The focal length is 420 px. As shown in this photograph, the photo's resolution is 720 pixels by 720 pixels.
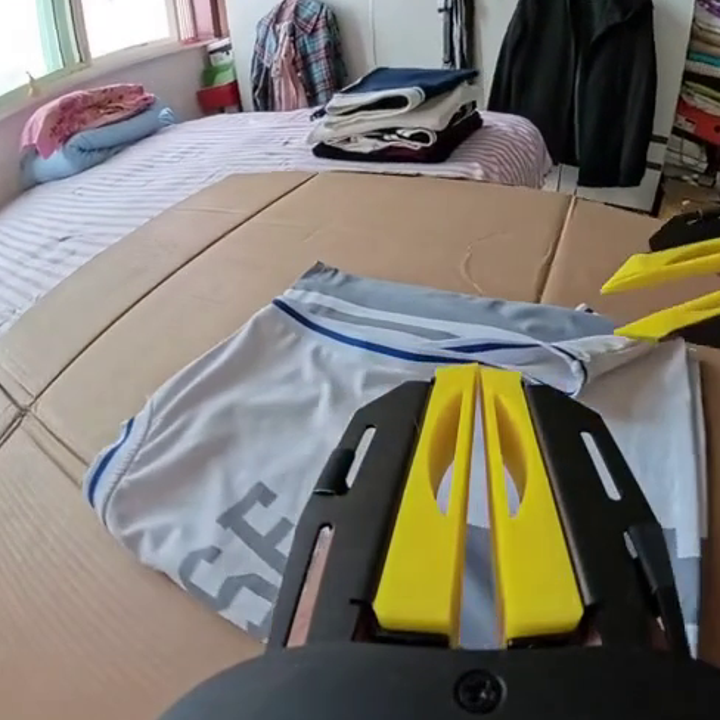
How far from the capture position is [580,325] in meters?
0.403

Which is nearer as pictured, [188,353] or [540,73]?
[188,353]

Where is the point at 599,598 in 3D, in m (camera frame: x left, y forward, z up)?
(-0.038, 0.055, -0.041)

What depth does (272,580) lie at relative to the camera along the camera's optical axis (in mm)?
288

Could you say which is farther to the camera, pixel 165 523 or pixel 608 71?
pixel 608 71

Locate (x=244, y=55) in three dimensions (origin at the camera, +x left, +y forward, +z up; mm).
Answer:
(975, 2585, 2192)

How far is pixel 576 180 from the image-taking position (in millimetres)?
1948

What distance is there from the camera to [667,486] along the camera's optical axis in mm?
277

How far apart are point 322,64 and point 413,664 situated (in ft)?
9.468

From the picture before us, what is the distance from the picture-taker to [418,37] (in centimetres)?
205.7

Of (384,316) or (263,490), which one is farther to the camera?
(384,316)

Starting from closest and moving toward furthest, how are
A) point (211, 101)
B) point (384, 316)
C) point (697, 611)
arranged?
point (697, 611) → point (384, 316) → point (211, 101)

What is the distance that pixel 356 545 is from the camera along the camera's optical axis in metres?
0.075

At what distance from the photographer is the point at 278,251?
0.702 m

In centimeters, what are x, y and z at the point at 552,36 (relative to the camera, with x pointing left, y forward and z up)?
(-86.0, 157.1, 167.0)

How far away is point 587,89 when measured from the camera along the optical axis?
161.3cm

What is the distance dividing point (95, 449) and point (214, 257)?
0.405 metres

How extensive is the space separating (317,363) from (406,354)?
9.5 cm

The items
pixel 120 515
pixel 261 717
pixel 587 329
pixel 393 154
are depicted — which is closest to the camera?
pixel 261 717

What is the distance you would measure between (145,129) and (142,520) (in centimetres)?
249.1

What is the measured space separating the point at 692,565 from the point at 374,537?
1.001ft

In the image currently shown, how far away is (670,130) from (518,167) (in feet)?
4.890

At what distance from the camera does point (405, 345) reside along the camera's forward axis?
0.434 m
